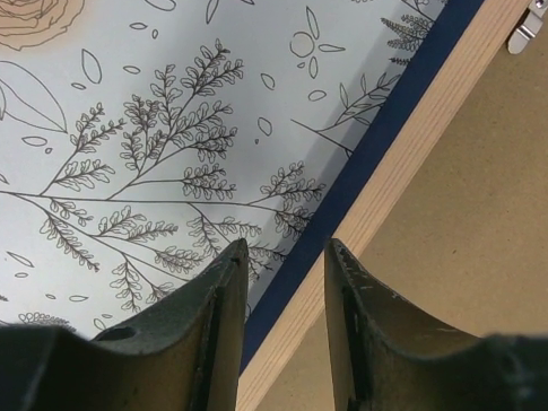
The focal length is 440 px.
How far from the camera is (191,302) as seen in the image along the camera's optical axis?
93mm

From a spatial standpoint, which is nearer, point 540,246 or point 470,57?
point 470,57

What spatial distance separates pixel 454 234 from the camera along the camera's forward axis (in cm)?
18.5

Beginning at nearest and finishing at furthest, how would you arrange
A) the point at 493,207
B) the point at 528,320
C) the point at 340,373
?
the point at 340,373, the point at 493,207, the point at 528,320

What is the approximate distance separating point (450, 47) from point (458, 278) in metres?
0.108

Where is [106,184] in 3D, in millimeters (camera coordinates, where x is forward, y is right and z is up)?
(147, -55, 7)

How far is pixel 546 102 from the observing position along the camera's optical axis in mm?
166

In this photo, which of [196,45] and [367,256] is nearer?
[196,45]

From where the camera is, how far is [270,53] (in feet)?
0.463

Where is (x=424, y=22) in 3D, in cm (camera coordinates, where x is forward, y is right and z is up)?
(14.9, 5.2, 6.3)

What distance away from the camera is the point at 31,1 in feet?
0.395

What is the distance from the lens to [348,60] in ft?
0.486

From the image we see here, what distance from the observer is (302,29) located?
14.0cm

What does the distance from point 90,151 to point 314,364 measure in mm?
129

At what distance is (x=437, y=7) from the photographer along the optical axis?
0.147 metres

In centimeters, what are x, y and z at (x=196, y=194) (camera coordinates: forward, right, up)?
(15.6, -2.7, 0.4)

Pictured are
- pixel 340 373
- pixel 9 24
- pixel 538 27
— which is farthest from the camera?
pixel 538 27

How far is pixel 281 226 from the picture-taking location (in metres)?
0.170

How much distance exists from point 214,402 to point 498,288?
0.173 meters

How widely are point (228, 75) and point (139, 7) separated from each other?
0.032 metres

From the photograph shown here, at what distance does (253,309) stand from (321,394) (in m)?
0.065

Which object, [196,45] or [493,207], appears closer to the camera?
[196,45]

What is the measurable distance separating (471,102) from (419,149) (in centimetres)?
3.2
